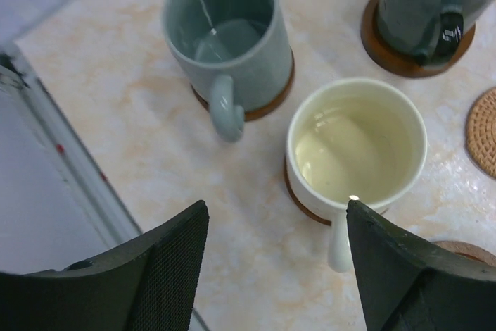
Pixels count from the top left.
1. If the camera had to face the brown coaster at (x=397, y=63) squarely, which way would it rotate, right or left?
right
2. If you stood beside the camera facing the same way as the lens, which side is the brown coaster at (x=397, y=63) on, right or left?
right
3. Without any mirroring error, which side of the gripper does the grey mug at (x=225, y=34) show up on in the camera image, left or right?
left
